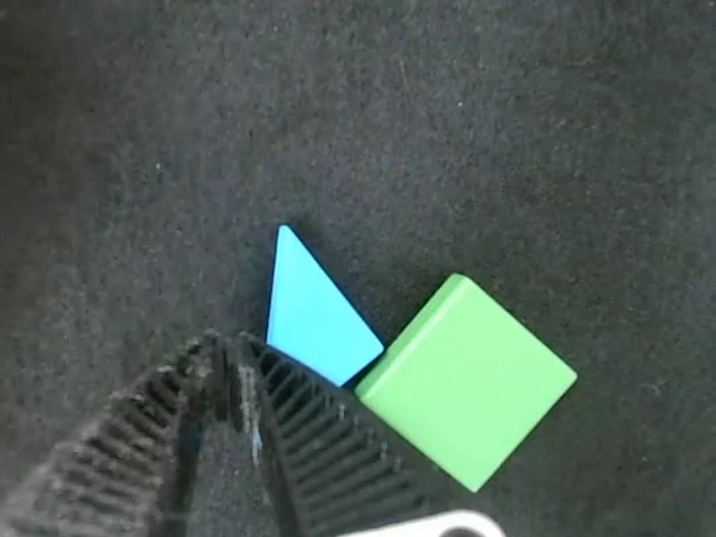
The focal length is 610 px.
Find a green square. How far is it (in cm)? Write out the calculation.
Location: (465, 381)
Edge pixels: (404, 330), (525, 436)
Apparent size = sqrt((525 - 404)^2 + (436 - 330)^2) = 161 px
Actual size ≈ 3.6 cm
Distance = focal length * actual size / apparent size = 610 * 3.6 / 161 = 13.6 cm
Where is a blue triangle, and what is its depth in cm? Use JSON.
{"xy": [316, 325], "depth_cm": 13.2}
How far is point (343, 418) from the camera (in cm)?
10.3
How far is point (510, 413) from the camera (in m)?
0.14
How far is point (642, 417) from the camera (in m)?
0.15
